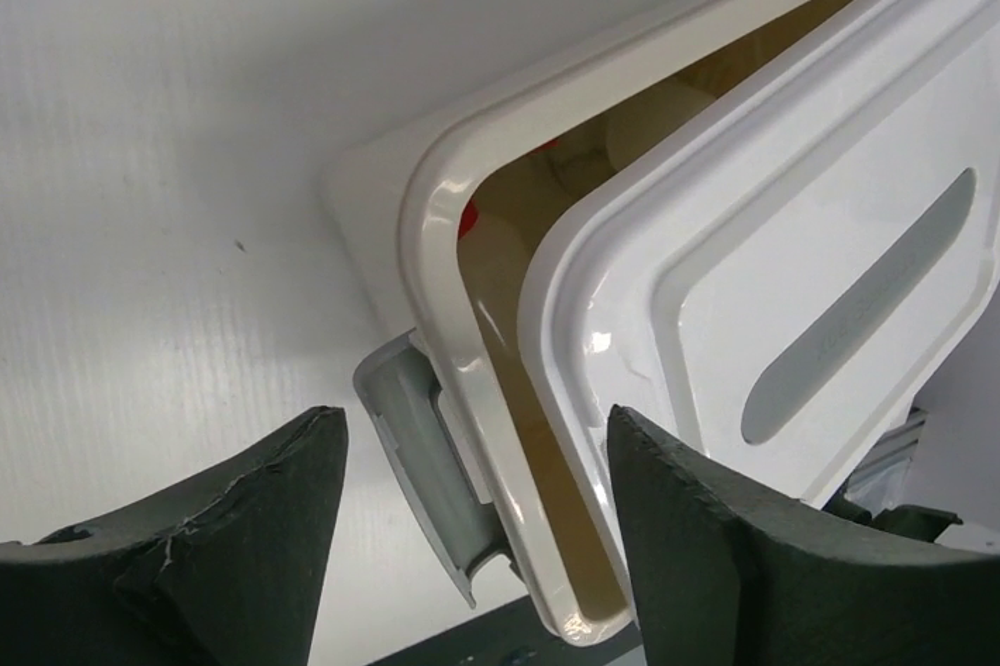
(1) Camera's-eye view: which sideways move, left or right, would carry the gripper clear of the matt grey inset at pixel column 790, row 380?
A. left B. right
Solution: A. left
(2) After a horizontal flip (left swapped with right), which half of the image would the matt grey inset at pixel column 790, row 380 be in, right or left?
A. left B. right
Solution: A. left
